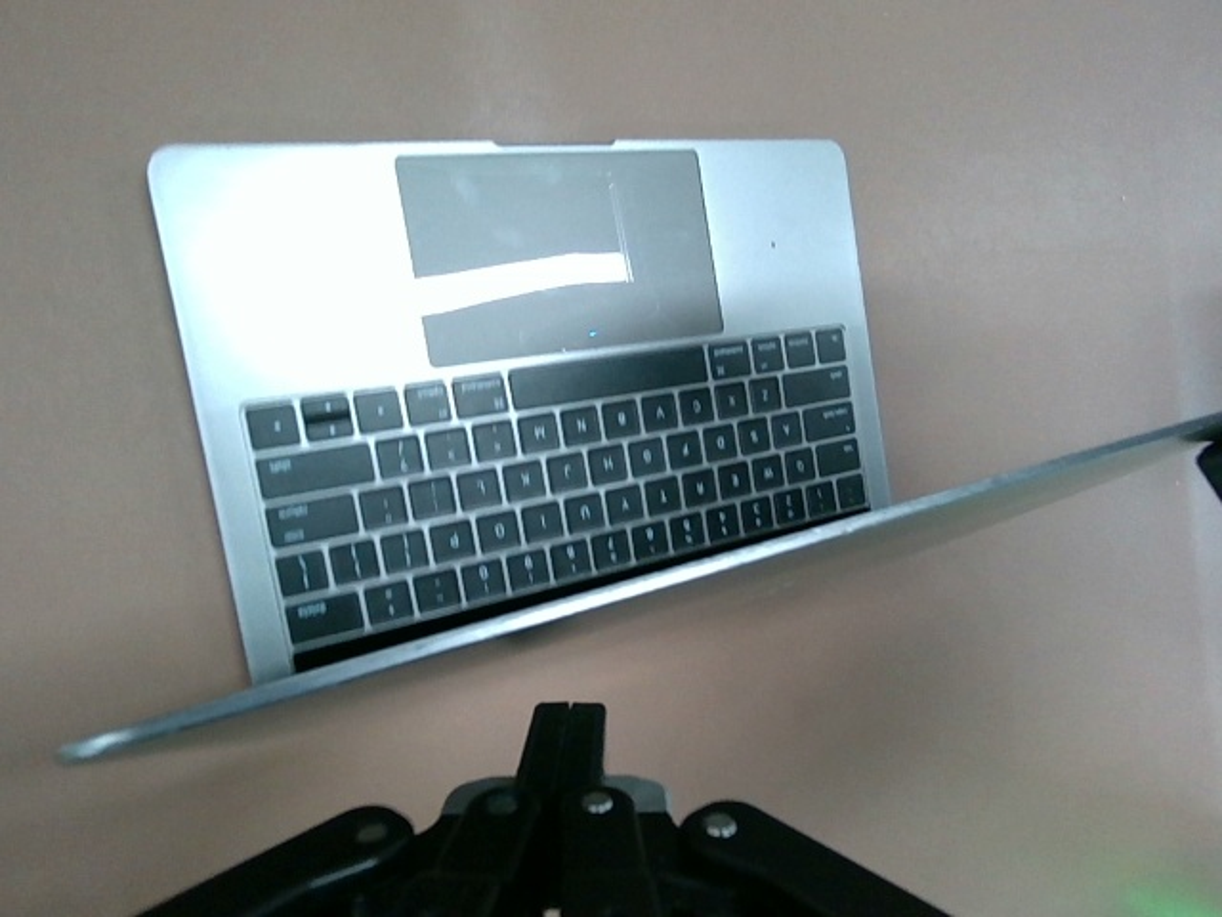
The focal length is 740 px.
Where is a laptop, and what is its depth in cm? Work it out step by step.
Position in the image: (506, 383)
Endpoints: (196, 417), (865, 322)
Span in pixels = sqrt((865 - 196)**2 + (417 - 322)**2) = 676 px
True span ~ 30.3 cm
Depth = focal length * true span / span in pixels = 740 * 30.3 / 676 = 33.2 cm
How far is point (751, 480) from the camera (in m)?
0.351
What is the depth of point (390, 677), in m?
0.292
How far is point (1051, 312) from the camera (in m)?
0.435
